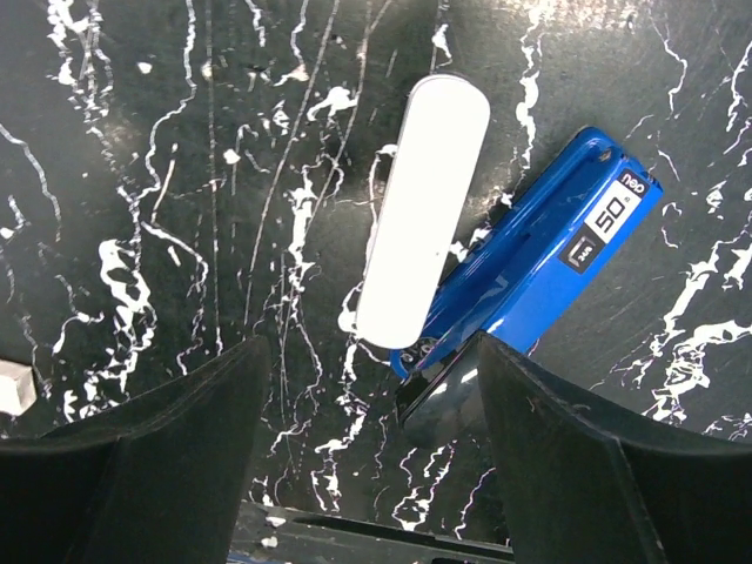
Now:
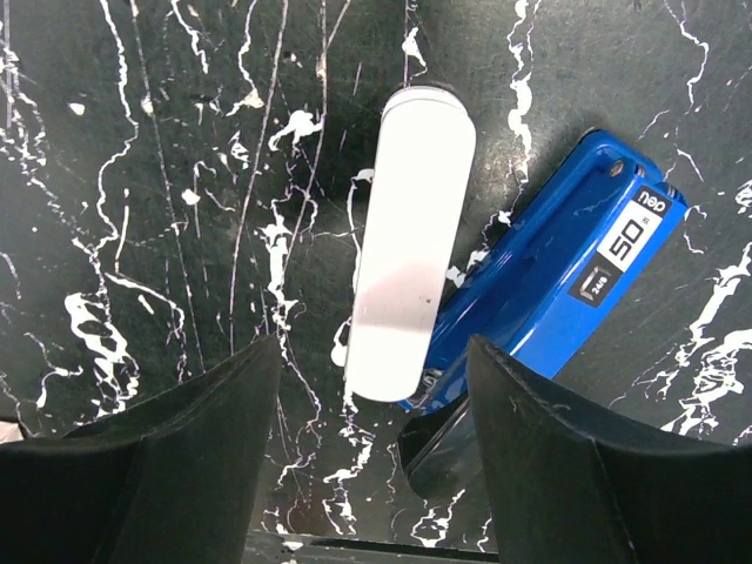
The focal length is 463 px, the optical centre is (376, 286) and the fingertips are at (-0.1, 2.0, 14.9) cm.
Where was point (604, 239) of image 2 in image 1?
[591, 212]
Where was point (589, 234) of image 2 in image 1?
[578, 208]
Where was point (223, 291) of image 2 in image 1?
[247, 249]
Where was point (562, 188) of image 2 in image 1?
[558, 175]
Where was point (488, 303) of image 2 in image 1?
[485, 277]
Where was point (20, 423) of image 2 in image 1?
[33, 367]
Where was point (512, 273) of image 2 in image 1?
[509, 248]
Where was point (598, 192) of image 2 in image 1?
[588, 177]
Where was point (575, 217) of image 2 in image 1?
[567, 203]
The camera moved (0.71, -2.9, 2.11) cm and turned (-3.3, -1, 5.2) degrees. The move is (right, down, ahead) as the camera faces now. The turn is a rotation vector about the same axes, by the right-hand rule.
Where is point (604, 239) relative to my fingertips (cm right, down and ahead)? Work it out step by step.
Same point in image 1: (591, 212)
Lens distortion: small
Corrected for the turn = (591, 212) rotated by (3.3, 1, -5.2) degrees = (595, 164)
Shift in y = 164 − 239 = -75 px
Pixels from centre = 164 − 286 = -122 px
Depth = (focal length × move down − pixels from centre × move ahead) / shift = (463 × (-2.9) − (-122) × 2.11) / (-75) = (-1342.7 − (-257.42)) / (-75) = -1085.28 / (-75) = 14.5 cm
Right of the camera = (x − centre x) × depth / focal length = (604 − 376) × 14.5 / 463 = 7.1 cm
Down from the camera = (y − centre y) × depth / focal length = (239 − 286) × 14.5 / 463 = -1.5 cm
From the fingertips = (right, down, depth) − fingertips = (7.1, -1.5, 14.5) − (-0.1, 2.0, 14.9) = (7.2, -3.5, -0.4) cm
Between the fingers? no
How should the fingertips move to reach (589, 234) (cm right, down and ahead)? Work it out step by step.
Same point in image 1: (578, 208)
Lens distortion: small
Corrected for the turn = (578, 208) rotated by (3.3, 1, -5.2) degrees = (581, 161)
Shift in y = 161 − 234 = -73 px
Pixels from centre = 161 − 286 = -125 px
Depth = (focal length × move down − pixels from centre × move ahead) / shift = (463 × (-2.9) − (-125) × 2.11) / (-73) = (-1342.7 − (-263.75)) / (-73) = -1078.95 / (-73) = 14.8 cm
Right of the camera = (x − centre x) × depth / focal length = (589 − 376) × 14.8 / 463 = 6.8 cm
Down from the camera = (y − centre y) × depth / focal length = (234 − 286) × 14.8 / 463 = -1.7 cm
From the fingertips = (right, down, depth) − fingertips = (6.8, -1.7, 14.8) − (-0.1, 2.0, 14.9) = (6.9, -3.7, -0.1) cm
Between the fingers? no
